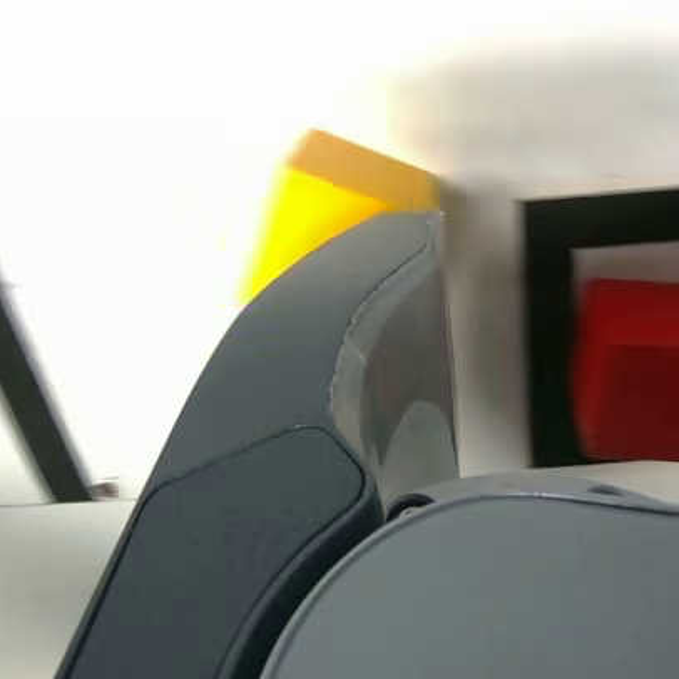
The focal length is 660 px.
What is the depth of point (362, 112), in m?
0.189
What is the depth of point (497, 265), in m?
0.209
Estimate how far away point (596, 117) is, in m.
0.189
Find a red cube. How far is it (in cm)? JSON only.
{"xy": [661, 353], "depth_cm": 18.0}
